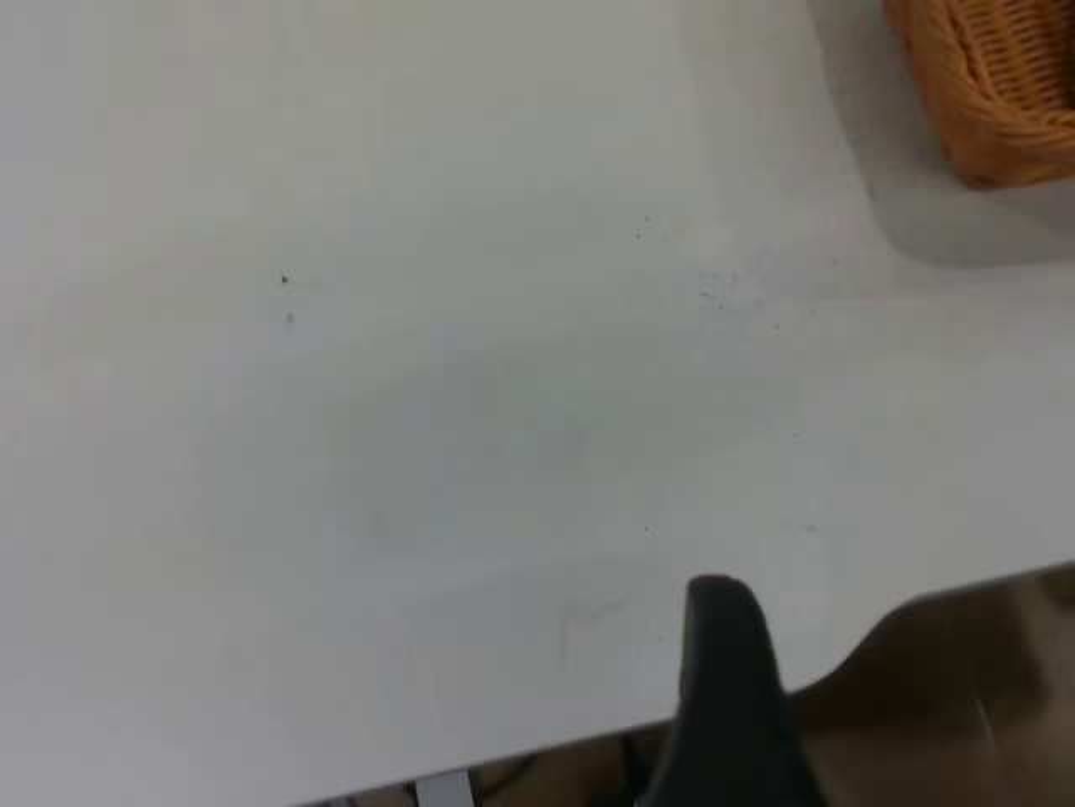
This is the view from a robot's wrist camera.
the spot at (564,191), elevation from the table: 0.0 inches
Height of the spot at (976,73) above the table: 3.4 inches
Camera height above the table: 16.5 inches
